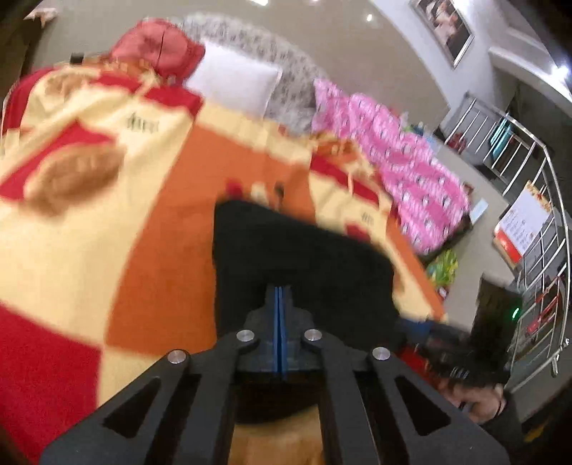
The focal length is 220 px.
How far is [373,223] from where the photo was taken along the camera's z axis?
0.48 m

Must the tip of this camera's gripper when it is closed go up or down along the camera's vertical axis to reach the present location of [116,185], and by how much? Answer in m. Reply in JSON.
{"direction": "up", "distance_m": 0.082}

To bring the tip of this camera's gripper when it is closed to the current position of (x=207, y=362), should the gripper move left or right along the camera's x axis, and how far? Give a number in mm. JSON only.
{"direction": "left", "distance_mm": 23}

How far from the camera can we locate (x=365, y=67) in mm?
1122

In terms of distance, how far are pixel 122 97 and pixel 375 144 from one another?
1233mm

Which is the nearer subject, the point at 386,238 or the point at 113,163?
the point at 113,163

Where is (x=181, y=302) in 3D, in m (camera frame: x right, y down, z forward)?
(-0.065, 0.048, 0.138)

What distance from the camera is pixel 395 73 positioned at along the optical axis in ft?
3.85

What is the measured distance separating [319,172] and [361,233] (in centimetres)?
15.0

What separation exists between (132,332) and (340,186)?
45.8cm

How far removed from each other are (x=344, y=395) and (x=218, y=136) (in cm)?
35.6

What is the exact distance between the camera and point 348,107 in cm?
107.8

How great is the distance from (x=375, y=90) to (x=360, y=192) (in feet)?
4.43

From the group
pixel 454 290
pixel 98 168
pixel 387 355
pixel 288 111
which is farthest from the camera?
pixel 454 290

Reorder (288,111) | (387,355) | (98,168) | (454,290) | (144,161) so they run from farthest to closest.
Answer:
(454,290)
(288,111)
(144,161)
(98,168)
(387,355)

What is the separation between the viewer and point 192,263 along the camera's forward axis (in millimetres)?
167

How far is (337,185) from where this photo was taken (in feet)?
1.50

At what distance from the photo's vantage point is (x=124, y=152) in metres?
0.20

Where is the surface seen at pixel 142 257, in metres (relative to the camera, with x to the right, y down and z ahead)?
(-0.099, 0.018, 0.143)

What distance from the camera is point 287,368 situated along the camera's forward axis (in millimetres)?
66

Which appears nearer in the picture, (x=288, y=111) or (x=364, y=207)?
(x=364, y=207)

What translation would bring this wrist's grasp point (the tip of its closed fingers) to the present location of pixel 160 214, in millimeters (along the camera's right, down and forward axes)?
(-104, -53, 50)

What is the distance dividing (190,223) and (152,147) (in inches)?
5.00

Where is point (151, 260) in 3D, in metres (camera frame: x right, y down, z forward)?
(-0.093, 0.020, 0.146)

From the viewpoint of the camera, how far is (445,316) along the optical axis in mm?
365

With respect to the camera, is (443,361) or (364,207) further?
(364,207)

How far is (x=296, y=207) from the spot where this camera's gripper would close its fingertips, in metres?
0.21
